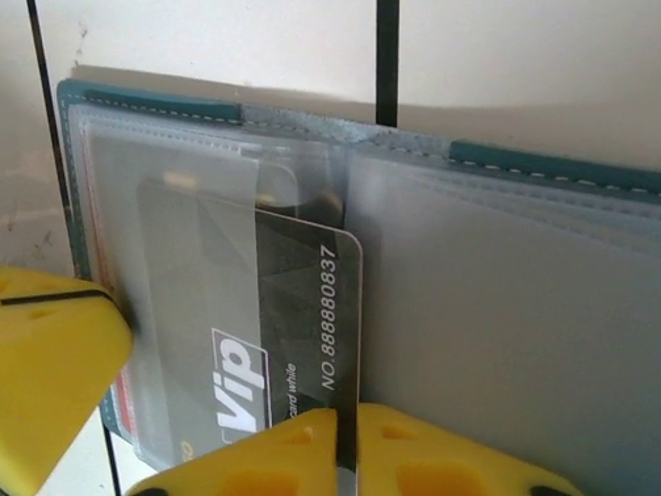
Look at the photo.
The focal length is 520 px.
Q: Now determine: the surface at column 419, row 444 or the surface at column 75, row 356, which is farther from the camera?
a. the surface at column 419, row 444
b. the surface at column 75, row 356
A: b
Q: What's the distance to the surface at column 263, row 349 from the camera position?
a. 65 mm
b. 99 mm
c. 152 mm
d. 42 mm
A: b
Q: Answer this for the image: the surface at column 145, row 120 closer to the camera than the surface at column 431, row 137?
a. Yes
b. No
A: b
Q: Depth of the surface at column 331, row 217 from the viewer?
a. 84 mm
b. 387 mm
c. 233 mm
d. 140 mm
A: a
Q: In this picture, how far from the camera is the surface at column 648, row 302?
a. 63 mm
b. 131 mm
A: a
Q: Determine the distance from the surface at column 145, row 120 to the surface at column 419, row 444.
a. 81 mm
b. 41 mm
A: a
